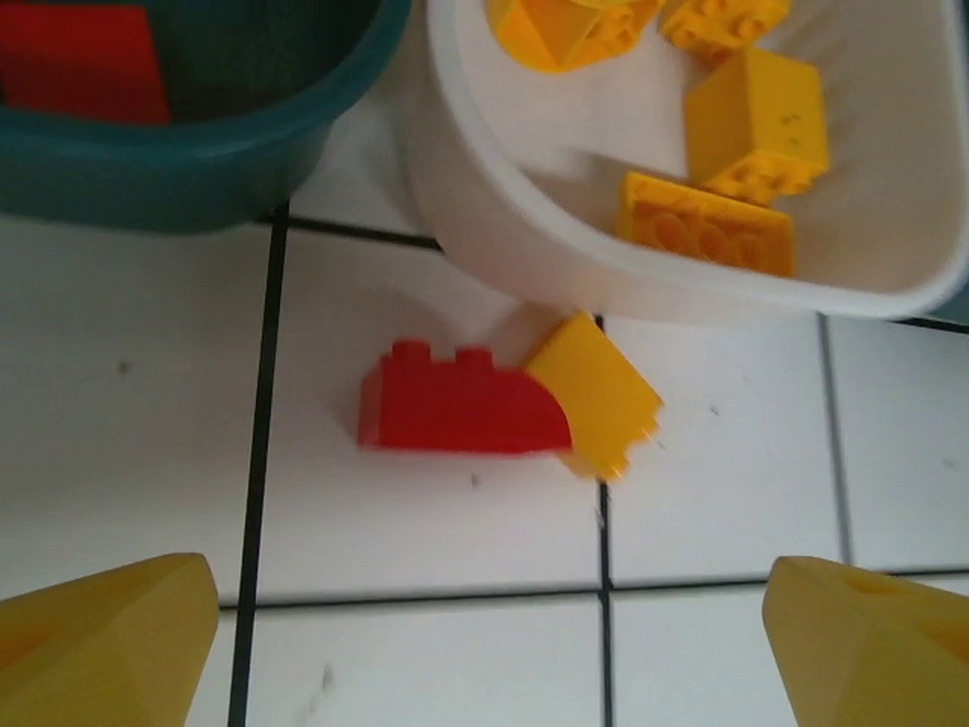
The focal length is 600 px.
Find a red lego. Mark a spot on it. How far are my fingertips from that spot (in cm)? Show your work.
Where the fingertips would meet: pixel (490, 585), depth ≈ 9.4 cm
Red lego: pixel (462, 405), depth ≈ 13.9 cm
Forward = object depth - fingertip depth = 13.9 - 9.4 = 4.5 cm
Right of the fingertips ≈ -0.6 cm
Down from the fingertips ≈ -2.5 cm
Straight-line distance = √(forward² + right² + down²) = √(4.5² + (-0.6)² + (-2.5)²) = 5.2 cm
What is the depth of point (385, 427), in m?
0.132
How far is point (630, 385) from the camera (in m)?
0.175
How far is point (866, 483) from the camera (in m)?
0.222
